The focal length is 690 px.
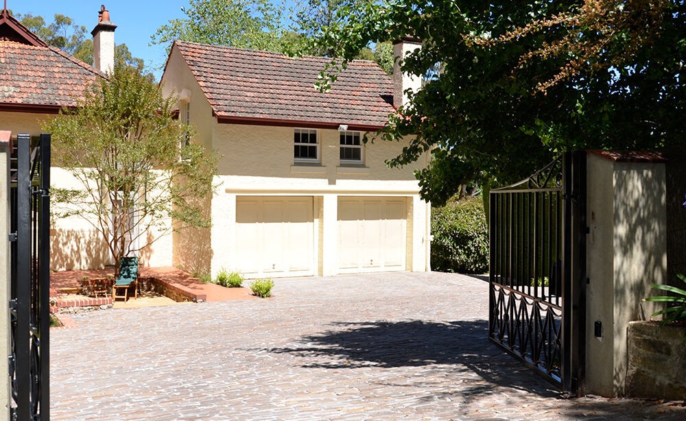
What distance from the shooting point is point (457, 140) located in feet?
29.8

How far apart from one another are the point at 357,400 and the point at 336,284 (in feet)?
38.6

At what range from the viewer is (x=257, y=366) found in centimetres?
915

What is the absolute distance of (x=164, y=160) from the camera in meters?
16.9

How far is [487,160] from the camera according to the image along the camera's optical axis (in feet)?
29.8

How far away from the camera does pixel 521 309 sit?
8914mm

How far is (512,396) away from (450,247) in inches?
600

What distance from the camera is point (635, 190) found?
695cm

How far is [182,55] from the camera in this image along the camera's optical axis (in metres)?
21.0

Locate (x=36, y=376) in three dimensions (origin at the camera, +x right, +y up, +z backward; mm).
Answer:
(-2044, -1110, -4625)

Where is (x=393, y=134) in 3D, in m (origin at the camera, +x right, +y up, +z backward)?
(0.66, 1.00, -9.12)

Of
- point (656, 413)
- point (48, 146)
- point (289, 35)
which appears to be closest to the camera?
point (48, 146)

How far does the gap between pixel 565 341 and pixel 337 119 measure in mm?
14116

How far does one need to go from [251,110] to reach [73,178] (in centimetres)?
544

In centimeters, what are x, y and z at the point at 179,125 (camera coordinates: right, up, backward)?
(-410, 212, -1738)

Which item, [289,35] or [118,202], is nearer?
[118,202]

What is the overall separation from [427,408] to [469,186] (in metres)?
3.86

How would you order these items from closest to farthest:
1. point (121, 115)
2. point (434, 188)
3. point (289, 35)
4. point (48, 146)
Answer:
point (48, 146)
point (434, 188)
point (121, 115)
point (289, 35)

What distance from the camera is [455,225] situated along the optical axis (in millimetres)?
22547

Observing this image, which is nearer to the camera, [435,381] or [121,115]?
[435,381]

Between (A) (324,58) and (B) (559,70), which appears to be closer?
(B) (559,70)

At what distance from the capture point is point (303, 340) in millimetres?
11039

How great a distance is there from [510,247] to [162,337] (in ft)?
19.4
